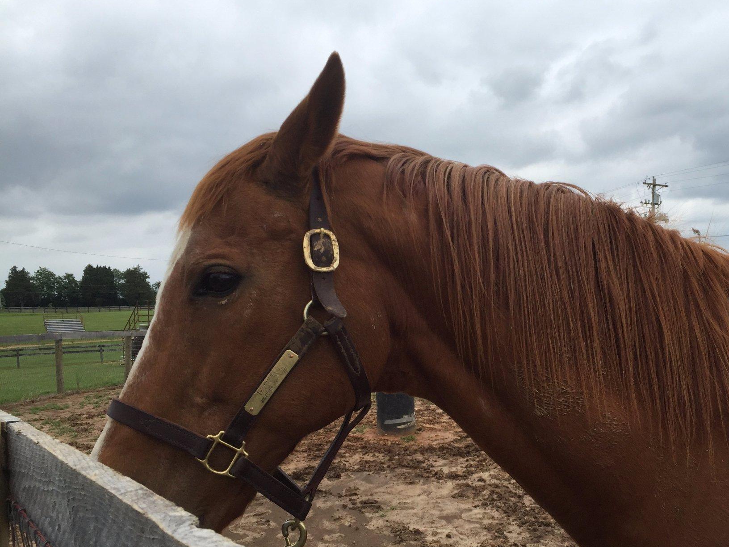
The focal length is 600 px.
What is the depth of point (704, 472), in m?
0.84
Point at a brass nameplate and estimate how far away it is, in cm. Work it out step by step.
Location: (270, 382)
Edges: (248, 412), (294, 351)
Span in the image = √((294 − 248)² + (412 − 351)²) = 76 px
Physical span ≈ 11.0 cm
Distance from the camera = focal length × physical span ÷ span in the image = 600 × 11.0 ÷ 76 = 86.8 cm
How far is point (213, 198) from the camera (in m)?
0.91
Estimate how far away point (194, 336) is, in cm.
87.0
